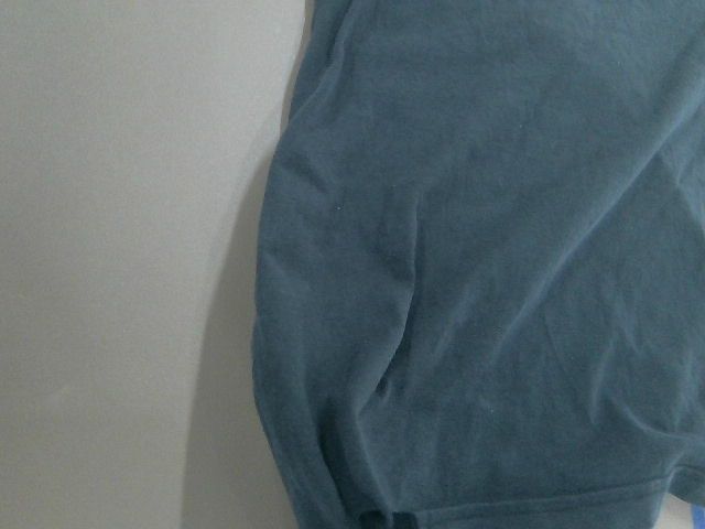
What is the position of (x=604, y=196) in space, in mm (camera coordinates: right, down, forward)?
(150, -42, 307)

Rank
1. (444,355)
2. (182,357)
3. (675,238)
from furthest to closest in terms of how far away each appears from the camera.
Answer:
(675,238) → (444,355) → (182,357)

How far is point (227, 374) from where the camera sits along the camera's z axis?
21.6cm

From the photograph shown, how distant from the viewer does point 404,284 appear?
246 mm

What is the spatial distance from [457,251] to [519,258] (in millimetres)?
36

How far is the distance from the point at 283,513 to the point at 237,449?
33 millimetres

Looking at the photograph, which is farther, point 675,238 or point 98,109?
point 675,238

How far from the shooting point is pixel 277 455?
0.20 meters

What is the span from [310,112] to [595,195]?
0.577 ft

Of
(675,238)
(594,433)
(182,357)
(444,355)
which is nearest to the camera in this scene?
(182,357)

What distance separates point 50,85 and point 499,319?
232 mm

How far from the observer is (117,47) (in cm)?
23.2

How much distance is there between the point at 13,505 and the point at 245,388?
9.0cm

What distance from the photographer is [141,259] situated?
215mm

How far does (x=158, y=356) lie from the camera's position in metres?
0.21

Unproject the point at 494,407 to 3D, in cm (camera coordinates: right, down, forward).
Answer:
(7.0, 6.9, 25.4)

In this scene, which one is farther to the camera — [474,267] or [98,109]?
[474,267]

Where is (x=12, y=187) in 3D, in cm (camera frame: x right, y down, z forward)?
(-13.5, -3.2, 20.3)

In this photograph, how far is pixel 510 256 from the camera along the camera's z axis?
0.895 feet

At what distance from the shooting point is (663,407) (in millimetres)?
286

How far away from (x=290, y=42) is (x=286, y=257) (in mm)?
117

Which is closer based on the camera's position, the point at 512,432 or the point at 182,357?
the point at 182,357

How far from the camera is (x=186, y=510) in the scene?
19.9 centimetres
